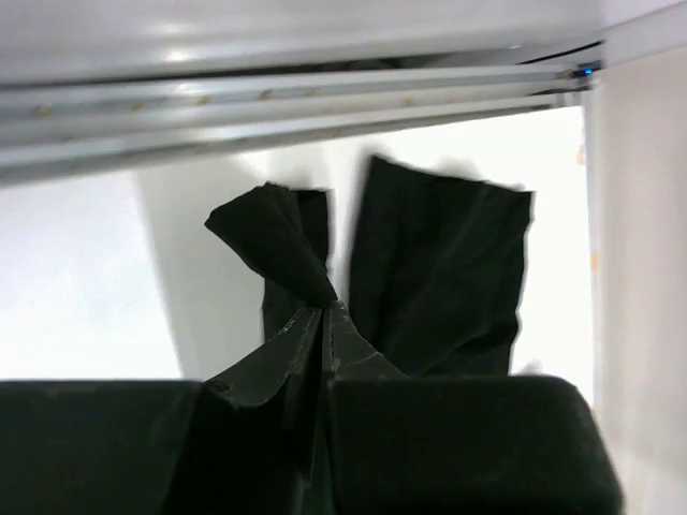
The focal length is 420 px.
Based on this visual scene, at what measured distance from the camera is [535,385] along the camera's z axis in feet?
0.11

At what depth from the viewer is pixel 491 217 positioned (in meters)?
0.41

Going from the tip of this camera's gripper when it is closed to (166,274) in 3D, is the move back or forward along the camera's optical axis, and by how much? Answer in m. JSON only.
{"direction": "forward", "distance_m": 0.144}

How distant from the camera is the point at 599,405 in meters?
0.57

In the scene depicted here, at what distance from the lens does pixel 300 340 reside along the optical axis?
0.10 meters

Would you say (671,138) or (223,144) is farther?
(671,138)

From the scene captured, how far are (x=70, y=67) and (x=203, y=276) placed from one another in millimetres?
158

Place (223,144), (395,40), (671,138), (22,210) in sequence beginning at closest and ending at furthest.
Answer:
(22,210) → (223,144) → (395,40) → (671,138)

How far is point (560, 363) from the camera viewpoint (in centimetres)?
51.3

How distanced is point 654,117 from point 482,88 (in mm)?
189

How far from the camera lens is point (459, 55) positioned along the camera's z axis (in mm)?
429

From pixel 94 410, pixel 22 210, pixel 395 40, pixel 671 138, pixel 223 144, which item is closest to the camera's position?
pixel 94 410

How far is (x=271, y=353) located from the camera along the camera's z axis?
9.2 centimetres

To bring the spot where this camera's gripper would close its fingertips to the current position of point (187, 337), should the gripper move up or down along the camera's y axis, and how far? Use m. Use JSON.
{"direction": "down", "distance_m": 0.038}

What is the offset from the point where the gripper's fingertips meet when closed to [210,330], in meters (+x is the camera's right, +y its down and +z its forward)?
(-0.095, 0.034, 0.163)

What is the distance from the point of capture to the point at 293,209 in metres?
0.19

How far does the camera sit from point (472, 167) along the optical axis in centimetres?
41.1

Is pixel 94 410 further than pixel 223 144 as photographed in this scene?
No

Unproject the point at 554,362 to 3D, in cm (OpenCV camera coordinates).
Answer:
(25.3, 12.0, 50.7)

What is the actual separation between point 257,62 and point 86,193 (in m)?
0.15

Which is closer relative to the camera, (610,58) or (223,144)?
(223,144)

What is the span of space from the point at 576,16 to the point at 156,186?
0.44 m

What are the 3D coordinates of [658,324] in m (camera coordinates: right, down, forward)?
(0.360, 0.070, 0.479)

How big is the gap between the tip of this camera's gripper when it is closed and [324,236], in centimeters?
19.4

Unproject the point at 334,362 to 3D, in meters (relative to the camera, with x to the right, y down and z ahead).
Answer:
(-0.003, 0.021, 0.089)

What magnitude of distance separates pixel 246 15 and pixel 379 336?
0.27m

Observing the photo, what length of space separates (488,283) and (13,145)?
0.39 metres
